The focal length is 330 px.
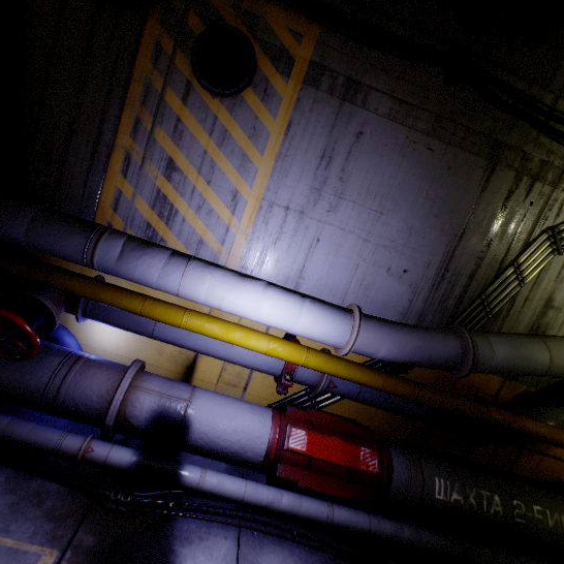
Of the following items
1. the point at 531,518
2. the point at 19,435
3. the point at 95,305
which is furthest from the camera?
the point at 531,518

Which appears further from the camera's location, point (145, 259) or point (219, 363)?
point (219, 363)

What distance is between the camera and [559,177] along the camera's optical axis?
4766 millimetres

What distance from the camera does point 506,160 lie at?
466cm

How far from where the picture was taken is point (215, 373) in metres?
5.16

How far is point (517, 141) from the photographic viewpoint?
15.1ft

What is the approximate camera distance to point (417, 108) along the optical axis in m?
4.41

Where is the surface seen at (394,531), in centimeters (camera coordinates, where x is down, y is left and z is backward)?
(286, -128, -398)

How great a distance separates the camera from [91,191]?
4.40 m

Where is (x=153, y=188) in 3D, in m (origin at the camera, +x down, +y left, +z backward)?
(-1.29, 1.77, -4.44)

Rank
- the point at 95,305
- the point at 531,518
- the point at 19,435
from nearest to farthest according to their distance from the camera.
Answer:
the point at 19,435
the point at 95,305
the point at 531,518

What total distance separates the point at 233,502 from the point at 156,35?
5.61 meters

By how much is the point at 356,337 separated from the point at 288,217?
193cm

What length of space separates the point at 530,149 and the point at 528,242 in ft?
4.36

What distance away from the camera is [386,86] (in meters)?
4.32

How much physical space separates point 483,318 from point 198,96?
5225 mm

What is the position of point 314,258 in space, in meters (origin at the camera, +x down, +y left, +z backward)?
(-0.35, -0.46, -4.82)

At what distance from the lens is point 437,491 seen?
4.41m

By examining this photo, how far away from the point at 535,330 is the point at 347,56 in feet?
16.3

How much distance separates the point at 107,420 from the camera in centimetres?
370

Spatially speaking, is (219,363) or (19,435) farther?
(219,363)

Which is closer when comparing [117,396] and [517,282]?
[117,396]

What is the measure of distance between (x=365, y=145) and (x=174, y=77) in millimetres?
2673
